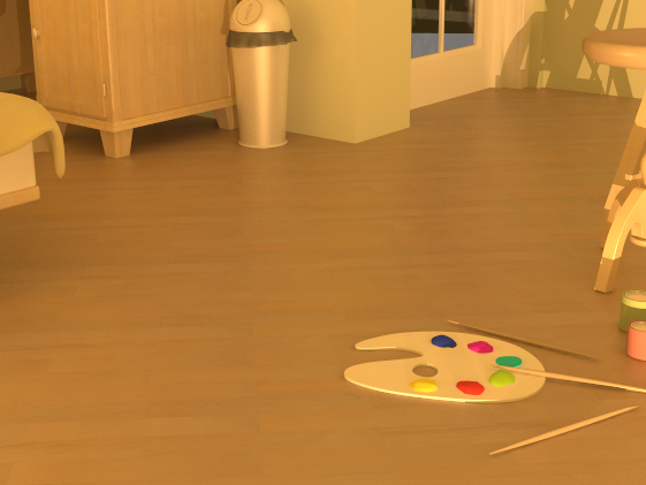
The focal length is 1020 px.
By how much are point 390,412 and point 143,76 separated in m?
2.11

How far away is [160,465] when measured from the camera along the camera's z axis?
1.63 metres

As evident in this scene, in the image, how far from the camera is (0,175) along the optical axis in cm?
235

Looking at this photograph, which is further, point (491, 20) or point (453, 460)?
point (491, 20)

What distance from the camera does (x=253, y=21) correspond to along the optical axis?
349 cm

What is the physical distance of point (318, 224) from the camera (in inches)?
110

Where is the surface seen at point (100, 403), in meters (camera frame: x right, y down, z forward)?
(-0.40, 0.29, 1.83)

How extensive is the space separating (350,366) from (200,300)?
48 centimetres

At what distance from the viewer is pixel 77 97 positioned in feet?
11.7

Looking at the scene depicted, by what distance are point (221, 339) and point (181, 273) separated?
15.8 inches

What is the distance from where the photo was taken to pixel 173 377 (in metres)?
1.92

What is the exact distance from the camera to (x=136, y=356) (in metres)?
2.01

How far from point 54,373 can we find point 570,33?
3.30m

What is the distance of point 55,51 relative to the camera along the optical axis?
11.8ft

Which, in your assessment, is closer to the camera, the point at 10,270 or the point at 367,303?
the point at 367,303

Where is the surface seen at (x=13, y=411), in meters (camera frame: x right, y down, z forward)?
(-0.55, 0.30, 1.79)

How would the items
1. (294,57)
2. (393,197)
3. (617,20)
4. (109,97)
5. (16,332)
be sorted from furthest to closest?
(617,20), (294,57), (109,97), (393,197), (16,332)

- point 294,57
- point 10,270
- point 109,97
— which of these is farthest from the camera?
point 294,57

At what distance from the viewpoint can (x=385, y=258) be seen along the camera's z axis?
2542 mm

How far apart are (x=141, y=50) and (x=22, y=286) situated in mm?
1399

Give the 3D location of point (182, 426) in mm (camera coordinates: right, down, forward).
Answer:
(-240, 314, 1748)

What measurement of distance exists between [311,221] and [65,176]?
949 millimetres

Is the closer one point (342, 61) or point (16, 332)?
point (16, 332)
